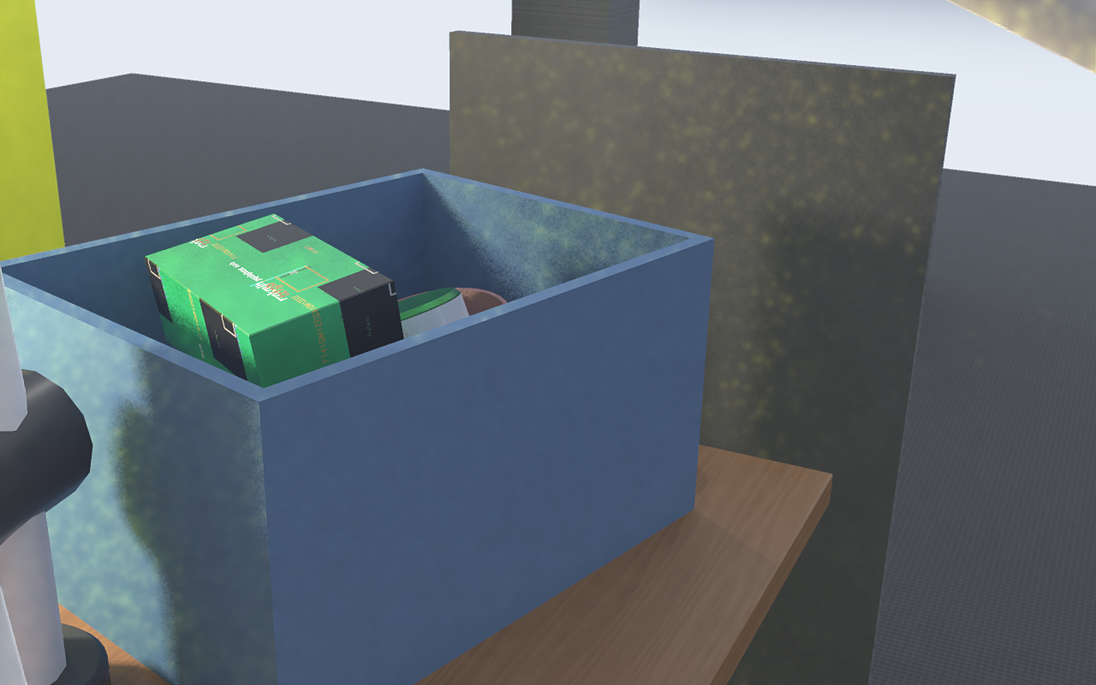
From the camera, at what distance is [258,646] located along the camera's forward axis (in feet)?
2.20

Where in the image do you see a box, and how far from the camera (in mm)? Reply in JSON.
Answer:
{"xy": [271, 301], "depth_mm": 750}

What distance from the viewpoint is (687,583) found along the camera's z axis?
0.87 meters

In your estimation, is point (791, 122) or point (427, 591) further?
point (791, 122)

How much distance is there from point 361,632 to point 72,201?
396.8cm

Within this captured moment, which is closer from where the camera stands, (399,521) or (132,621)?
(399,521)

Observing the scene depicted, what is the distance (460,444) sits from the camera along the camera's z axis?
28.85 inches

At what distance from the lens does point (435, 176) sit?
1048 millimetres

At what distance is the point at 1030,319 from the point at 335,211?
9.290 ft

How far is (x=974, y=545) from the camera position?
225.5cm

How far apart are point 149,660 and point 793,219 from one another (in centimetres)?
81.1

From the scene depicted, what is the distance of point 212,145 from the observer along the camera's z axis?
517.6cm

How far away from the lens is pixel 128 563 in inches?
29.36

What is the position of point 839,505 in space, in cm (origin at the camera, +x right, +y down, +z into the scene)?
(32.6, 18.3, 139.1)

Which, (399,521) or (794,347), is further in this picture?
(794,347)

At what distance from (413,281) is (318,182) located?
3.67m

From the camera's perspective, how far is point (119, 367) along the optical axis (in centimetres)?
69.0

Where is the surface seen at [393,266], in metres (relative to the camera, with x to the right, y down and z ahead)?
(-0.132, -0.065, 1.059)
